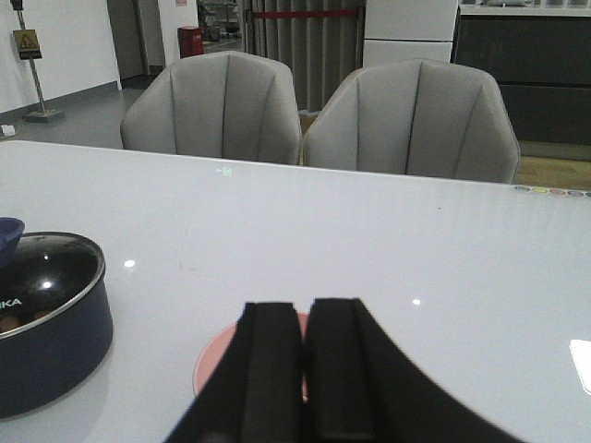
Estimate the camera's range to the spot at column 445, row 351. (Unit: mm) about 458 mm
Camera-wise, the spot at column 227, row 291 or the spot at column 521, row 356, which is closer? the spot at column 521, row 356
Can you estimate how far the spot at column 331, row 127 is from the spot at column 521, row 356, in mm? about 760 mm
